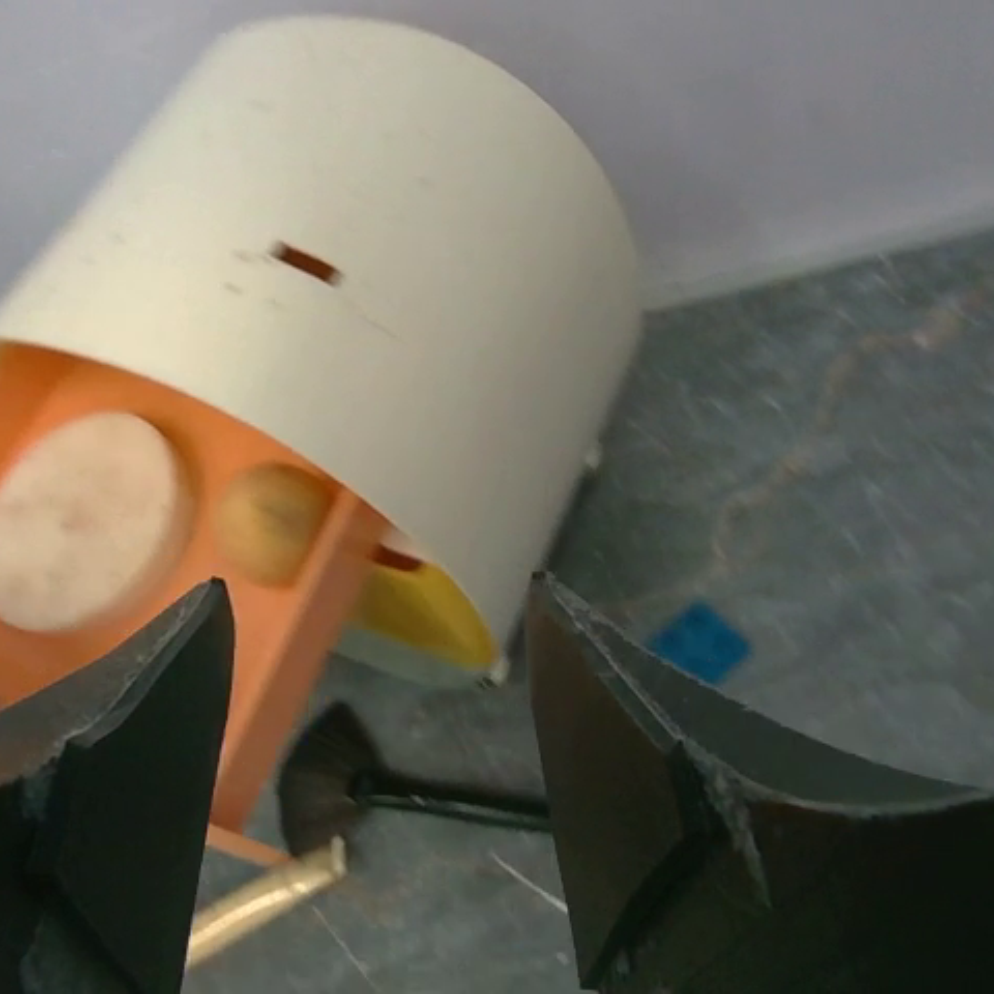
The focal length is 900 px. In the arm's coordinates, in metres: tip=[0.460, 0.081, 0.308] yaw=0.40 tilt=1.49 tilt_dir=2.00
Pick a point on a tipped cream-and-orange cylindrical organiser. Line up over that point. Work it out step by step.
Tipped cream-and-orange cylindrical organiser: pixel (342, 373)
Where the gripper would land: (621, 905)
Gap right in the picture ≈ -0.034 m
Gap up in the picture ≈ 0.112 m
Picture right, in the arm's axes = (cos(yaw), sin(yaw)) = (cos(0.40), sin(0.40)) = (0.921, 0.389)
Picture up, in the arm's axes = (-sin(yaw), cos(yaw)) = (-0.389, 0.921)
Move = gap right · picture right + gap up · picture up = -0.034 · (0.921, 0.389) + 0.112 · (-0.389, 0.921) = (-0.075, 0.090) m
Target = tip + move = (0.460, 0.081) + (-0.075, 0.090) = (0.385, 0.171) m
Length of the move = √((-0.075)² + 0.090²) = 0.117 m
Already lined up (within 0.02 m)? 0.117 ≥ 0.02, so no
